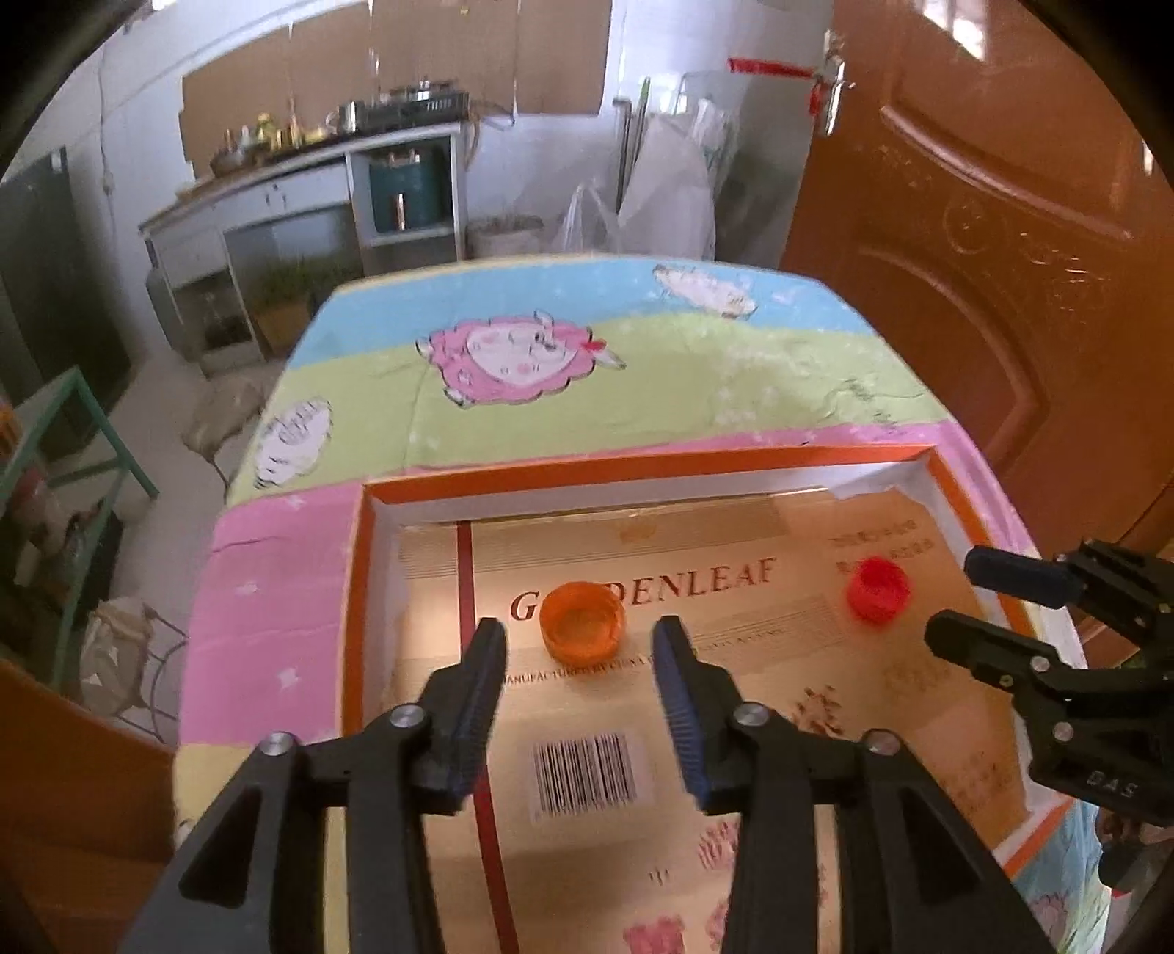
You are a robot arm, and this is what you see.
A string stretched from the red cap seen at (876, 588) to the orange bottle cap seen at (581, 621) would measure 133 mm.
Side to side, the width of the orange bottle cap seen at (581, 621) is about 31 mm.
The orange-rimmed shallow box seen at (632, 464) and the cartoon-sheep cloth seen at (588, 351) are 135 mm apart.
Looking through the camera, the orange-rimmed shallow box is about 182 mm away.
